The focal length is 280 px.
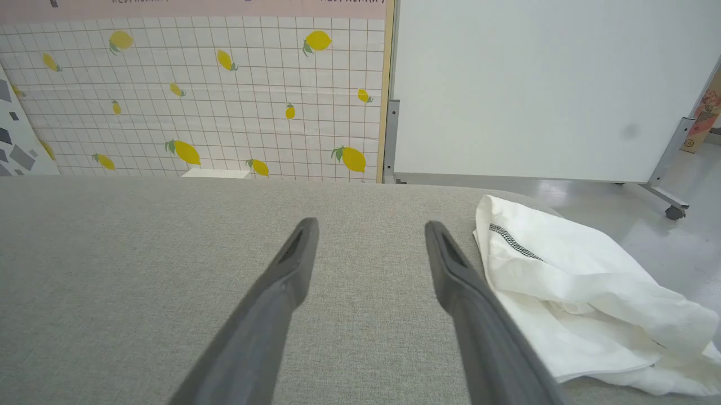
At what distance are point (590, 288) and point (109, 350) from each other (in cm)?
37.1

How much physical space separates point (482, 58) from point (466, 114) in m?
0.192

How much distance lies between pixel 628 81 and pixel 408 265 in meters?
1.219

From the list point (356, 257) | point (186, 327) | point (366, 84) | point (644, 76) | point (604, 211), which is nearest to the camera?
point (186, 327)

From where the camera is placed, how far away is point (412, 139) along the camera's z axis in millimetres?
1088

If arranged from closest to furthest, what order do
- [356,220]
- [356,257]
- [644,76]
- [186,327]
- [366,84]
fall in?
[186,327], [356,257], [356,220], [366,84], [644,76]

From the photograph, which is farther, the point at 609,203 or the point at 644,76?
the point at 609,203

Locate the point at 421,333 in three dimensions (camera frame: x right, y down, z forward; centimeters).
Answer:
(5.0, 10.8, 22.6)

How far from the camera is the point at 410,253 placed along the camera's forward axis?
306 mm

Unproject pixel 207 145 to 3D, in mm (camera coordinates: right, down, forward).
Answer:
(-534, -195, 966)

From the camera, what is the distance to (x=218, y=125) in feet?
3.030

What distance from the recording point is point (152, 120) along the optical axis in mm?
925

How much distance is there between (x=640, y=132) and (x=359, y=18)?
45.09 inches

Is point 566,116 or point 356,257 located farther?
point 566,116

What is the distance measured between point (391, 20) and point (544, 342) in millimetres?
817

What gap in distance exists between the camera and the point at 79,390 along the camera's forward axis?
181mm

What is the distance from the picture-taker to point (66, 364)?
19.4cm

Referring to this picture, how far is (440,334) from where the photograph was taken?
0.742ft

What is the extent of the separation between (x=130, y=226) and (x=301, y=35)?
0.680m

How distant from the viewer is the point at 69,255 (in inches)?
11.29

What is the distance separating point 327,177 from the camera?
1001 millimetres

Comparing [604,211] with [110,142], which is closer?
[110,142]

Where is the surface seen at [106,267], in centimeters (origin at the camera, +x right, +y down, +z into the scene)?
(-25.8, 6.7, 27.4)
